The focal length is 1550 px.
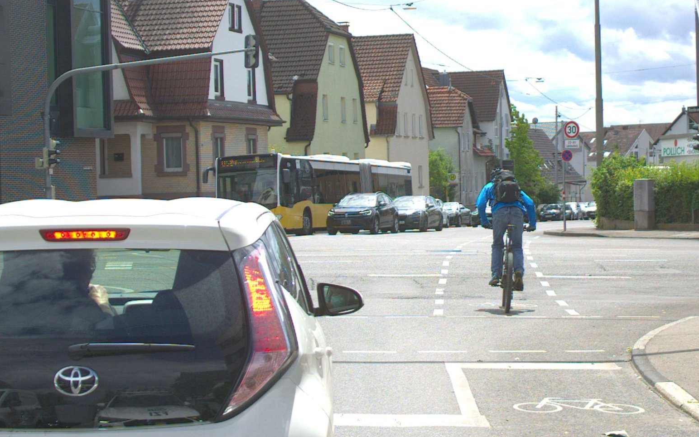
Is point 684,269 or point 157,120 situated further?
point 157,120

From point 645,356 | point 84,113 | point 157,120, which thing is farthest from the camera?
point 157,120

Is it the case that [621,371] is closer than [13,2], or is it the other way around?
[621,371]

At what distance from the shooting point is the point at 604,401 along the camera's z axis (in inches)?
444

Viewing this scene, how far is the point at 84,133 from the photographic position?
51932 mm

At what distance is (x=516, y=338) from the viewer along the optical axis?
16.0m

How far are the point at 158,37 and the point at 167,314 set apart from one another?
5980 centimetres

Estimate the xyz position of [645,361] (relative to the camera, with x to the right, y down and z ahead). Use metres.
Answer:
(2.60, 1.25, 13.61)

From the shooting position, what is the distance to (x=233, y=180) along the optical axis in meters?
54.6

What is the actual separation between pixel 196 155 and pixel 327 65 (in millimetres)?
15143

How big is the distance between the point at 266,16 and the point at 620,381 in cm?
5589

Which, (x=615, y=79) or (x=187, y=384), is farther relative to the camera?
(x=615, y=79)

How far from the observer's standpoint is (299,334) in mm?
5146

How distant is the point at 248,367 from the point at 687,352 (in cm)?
971

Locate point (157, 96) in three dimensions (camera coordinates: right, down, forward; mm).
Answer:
(-7642, -4833, 61958)

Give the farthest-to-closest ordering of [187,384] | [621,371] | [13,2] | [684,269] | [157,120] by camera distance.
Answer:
[157,120] → [13,2] → [684,269] → [621,371] → [187,384]

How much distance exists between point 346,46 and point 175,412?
244 feet

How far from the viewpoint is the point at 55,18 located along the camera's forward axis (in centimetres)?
5069

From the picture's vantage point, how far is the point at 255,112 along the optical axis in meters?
65.2

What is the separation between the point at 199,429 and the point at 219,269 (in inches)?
21.4

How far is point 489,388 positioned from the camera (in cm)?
1197

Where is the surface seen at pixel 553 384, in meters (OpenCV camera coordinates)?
(1.61, 1.30, 12.23)

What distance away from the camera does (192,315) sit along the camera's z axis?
501 centimetres
